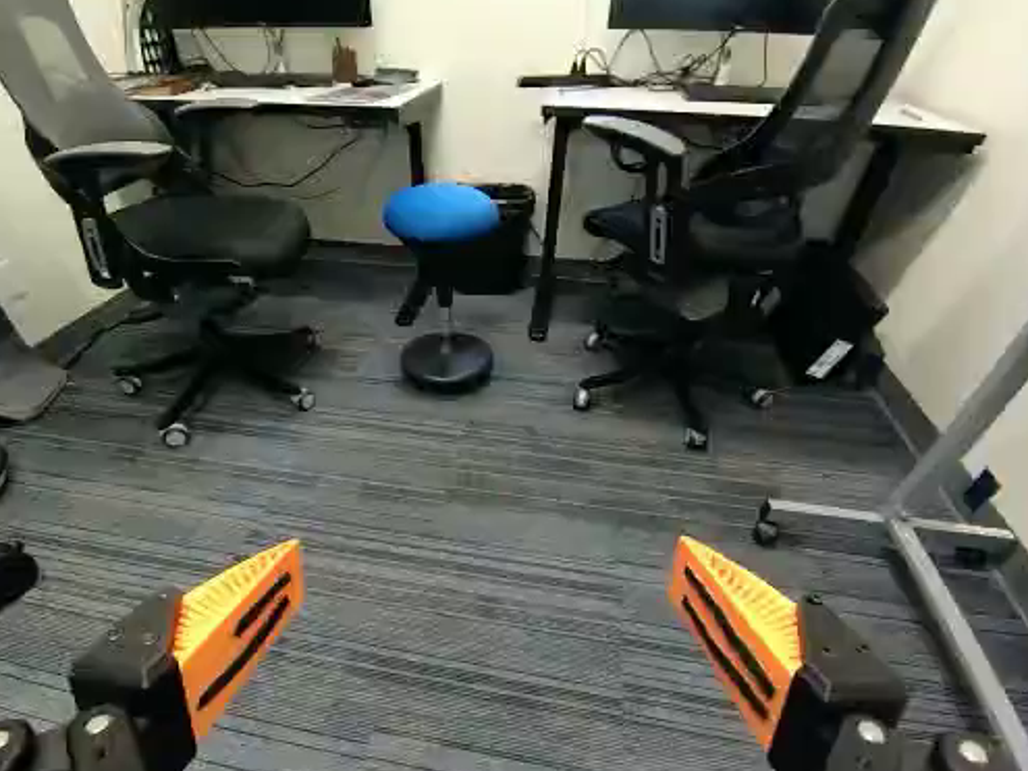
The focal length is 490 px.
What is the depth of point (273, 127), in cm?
216.0
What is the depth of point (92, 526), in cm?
125.0
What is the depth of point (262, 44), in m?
1.93
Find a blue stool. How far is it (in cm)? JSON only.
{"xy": [437, 221], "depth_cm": 129.4}
